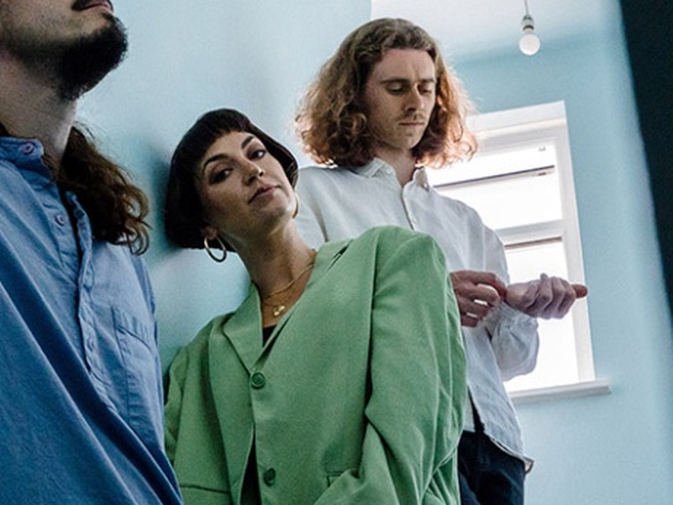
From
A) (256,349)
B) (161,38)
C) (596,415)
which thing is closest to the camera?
(256,349)

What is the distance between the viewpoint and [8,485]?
1133 millimetres

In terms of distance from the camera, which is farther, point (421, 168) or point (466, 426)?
point (421, 168)

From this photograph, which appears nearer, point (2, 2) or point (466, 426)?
point (2, 2)

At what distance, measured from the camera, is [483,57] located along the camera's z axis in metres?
4.83

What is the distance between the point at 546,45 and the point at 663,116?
15.0 feet

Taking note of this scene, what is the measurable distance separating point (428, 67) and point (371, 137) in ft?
0.63

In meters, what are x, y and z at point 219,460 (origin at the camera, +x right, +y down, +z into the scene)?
(-0.17, 0.30, 1.76)

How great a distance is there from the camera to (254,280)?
205cm

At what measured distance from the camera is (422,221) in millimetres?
2470

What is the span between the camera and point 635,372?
4.07m

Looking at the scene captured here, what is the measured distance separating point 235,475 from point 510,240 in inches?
118

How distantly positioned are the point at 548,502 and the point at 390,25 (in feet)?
6.12

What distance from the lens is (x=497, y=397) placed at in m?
2.17

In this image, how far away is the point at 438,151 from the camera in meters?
2.66

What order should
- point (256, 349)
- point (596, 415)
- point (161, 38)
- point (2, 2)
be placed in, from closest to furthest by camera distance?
point (2, 2) < point (256, 349) < point (161, 38) < point (596, 415)

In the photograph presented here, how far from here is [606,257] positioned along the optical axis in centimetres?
427

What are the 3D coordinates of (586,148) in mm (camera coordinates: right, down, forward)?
(906, -380, 4503)

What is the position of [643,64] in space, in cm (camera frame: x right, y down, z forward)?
(8, -5, 34)

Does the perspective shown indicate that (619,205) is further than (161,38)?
Yes

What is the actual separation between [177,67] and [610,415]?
2.25 metres

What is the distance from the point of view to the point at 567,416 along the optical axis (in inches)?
158

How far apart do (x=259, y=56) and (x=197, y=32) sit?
36 cm
